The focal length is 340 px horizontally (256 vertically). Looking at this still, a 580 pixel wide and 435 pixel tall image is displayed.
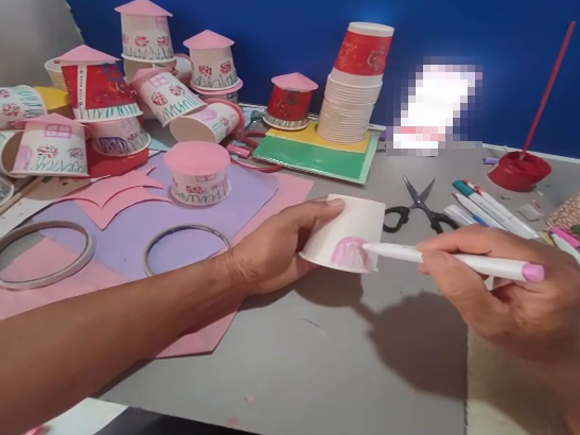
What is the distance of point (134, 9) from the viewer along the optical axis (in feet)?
1.155

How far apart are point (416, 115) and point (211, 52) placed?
300mm

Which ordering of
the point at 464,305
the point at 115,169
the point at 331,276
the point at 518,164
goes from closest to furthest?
1. the point at 464,305
2. the point at 331,276
3. the point at 115,169
4. the point at 518,164

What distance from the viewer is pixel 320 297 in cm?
33.9

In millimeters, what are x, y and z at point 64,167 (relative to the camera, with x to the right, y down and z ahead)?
(-230, -67, 341)

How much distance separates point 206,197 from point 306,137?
0.203 meters

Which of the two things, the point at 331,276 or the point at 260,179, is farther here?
the point at 260,179

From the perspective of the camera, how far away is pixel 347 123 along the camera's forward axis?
44.0 centimetres

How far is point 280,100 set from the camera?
1.470 ft

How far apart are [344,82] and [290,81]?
79mm

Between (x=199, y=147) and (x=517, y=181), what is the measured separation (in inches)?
16.61

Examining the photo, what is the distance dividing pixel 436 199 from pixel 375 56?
24.7 cm

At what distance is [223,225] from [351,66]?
29.1 centimetres

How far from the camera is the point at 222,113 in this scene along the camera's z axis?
41.2 cm

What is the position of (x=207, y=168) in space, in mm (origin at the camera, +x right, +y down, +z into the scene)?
(-85, -67, 342)

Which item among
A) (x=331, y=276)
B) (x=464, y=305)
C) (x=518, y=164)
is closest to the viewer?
(x=464, y=305)

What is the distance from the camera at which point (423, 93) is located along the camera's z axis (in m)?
0.449

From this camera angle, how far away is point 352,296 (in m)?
0.344

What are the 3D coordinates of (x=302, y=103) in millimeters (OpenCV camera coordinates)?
(18, -213, 451)

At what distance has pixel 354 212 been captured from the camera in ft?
0.918

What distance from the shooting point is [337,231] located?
280mm

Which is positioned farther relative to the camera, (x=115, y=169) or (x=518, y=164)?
(x=518, y=164)
